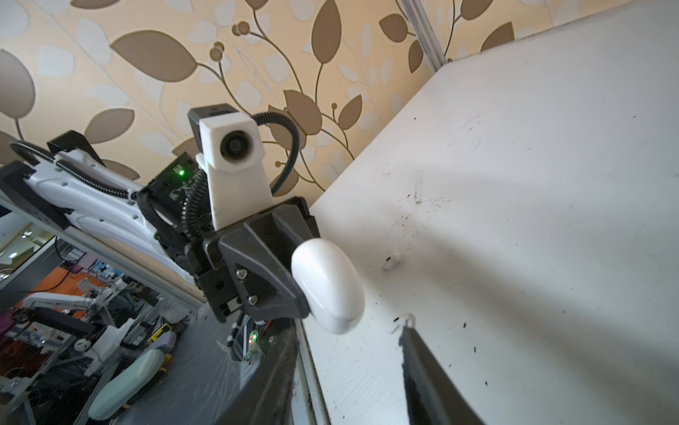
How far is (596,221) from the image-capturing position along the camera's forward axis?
217mm

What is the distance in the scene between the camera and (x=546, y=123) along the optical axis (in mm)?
327

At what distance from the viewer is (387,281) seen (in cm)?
32.9

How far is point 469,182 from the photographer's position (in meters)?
0.349

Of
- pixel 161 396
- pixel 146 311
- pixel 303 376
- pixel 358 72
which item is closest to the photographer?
pixel 303 376

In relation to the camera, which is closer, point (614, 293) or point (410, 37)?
point (614, 293)

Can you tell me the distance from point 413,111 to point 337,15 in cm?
32.4

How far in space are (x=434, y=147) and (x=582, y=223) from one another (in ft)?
0.911

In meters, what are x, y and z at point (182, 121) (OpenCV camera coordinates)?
(-0.402, -0.192, 0.576)

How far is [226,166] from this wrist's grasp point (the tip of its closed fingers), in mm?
127

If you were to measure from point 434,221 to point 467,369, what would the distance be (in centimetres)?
17.7

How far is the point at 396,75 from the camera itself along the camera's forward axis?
76.3 centimetres

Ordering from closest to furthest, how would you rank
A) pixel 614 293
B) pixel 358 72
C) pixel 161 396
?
pixel 614 293, pixel 161 396, pixel 358 72

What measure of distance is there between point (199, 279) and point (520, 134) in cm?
42.3

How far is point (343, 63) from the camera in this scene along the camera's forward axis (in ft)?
2.266

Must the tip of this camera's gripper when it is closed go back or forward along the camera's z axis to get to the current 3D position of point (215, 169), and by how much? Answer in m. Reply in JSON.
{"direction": "forward", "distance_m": 0.071}

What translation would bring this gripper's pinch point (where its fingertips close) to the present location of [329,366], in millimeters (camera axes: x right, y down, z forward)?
(-22, 139, 206)

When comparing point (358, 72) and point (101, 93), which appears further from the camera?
point (358, 72)

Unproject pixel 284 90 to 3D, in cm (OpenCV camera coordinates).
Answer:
(-17.2, -29.4, 64.9)

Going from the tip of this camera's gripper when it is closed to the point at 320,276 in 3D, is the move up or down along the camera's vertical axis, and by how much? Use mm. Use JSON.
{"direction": "up", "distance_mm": 18}

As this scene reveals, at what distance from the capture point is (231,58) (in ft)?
1.917

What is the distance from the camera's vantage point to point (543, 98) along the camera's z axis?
1.189 feet

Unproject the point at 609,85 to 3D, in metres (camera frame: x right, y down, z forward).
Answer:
(0.333, -0.143, 0.302)

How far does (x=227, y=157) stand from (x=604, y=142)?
37.6cm

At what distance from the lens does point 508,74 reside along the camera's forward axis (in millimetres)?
471

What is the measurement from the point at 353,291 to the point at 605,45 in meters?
0.518
